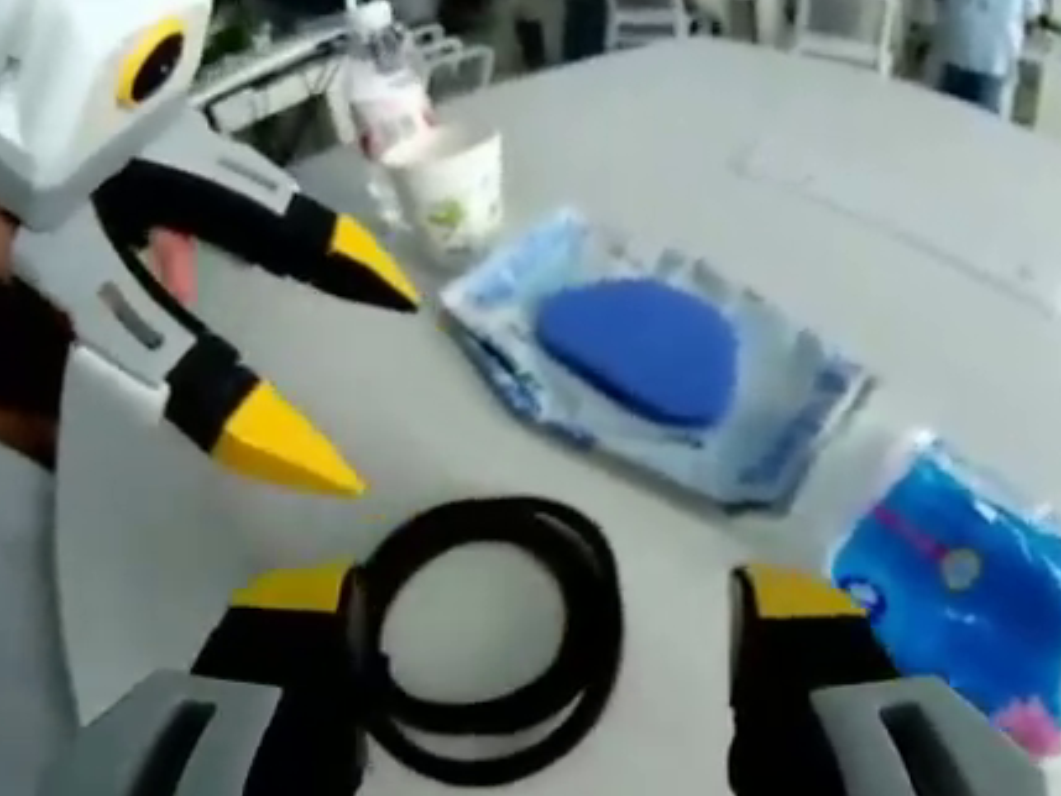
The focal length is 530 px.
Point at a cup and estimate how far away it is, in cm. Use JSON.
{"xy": [446, 171], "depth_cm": 28.8}
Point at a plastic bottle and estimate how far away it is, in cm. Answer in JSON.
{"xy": [392, 107], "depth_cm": 32.7}
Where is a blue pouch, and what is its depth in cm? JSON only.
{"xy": [963, 567], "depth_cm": 12.9}
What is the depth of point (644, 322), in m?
0.26
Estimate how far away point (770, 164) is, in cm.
41.1
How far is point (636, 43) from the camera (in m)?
2.40
